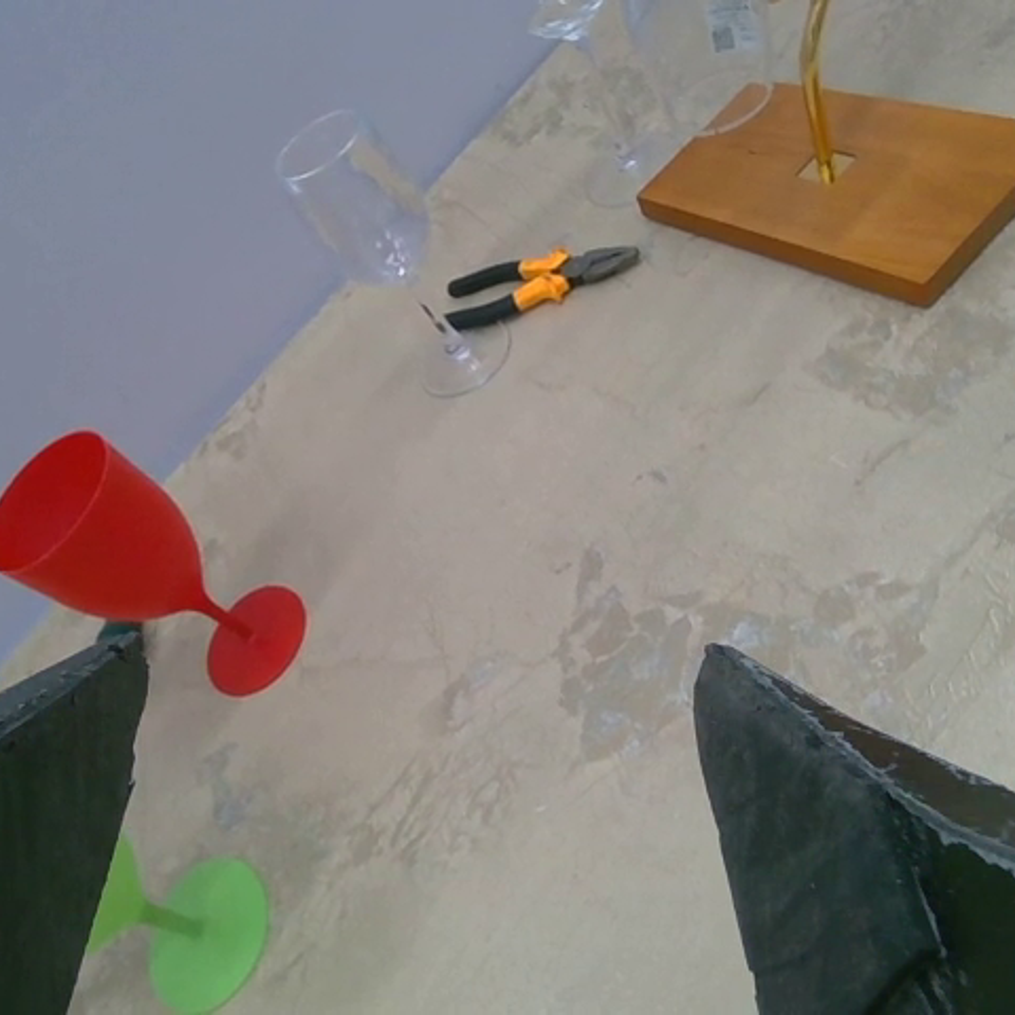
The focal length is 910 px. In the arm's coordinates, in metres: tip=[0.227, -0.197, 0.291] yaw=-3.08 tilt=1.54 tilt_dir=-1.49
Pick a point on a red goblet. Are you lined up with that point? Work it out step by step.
Red goblet: pixel (89, 540)
Where the gripper would land if lowered straight down: (779, 994)
Offset right in the picture ~ -0.247 m
Offset up in the picture ~ 0.187 m
Picture right, in the arm's axes = (cos(yaw), sin(yaw)) = (cos(-3.08), sin(-3.08)) = (-0.998, -0.062)
Picture up, in the arm's axes = (-sin(yaw), cos(yaw)) = (0.062, -0.998)
Move = offset right * picture right + offset up * picture up = -0.247 * (-0.998, -0.062) + 0.187 * (0.062, -0.998) = (0.258, -0.171) m
Target = tip + move = (0.227, -0.197) + (0.258, -0.171) = (0.485, -0.368) m
Distance to move = sqrt(0.258**2 + (-0.171)**2) = 0.310 m
Lined up (within 0.02 m)? 0.310 >= 0.02, so no
